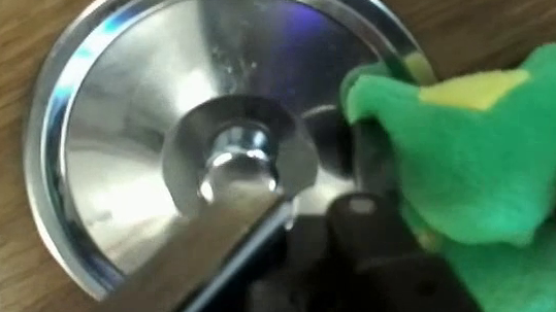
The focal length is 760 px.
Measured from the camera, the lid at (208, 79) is 7.1 inches away.
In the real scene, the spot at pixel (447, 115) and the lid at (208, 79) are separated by 2.4 inches, point to point.
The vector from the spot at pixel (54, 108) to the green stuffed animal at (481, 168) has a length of 4.0 inches.
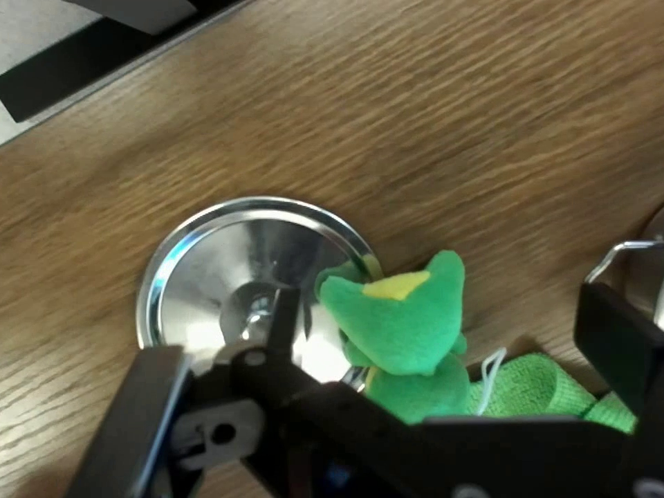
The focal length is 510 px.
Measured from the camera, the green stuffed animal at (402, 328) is 6.5 inches away.
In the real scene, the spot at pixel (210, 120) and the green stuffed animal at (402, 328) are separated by 4.0 inches, point to point.
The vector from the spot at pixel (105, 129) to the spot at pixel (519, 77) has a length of 6.0 inches.
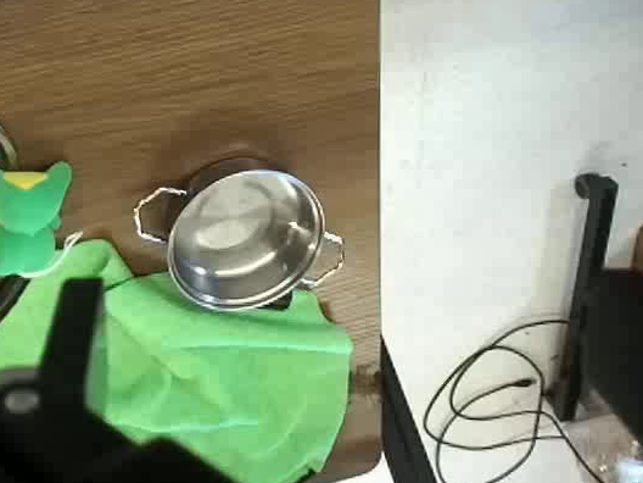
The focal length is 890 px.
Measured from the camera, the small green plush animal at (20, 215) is 18.7 inches away.
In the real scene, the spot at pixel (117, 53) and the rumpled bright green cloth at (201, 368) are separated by 8.6 inches, point to point.
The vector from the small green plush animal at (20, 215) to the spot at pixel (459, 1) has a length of 36.4 inches.
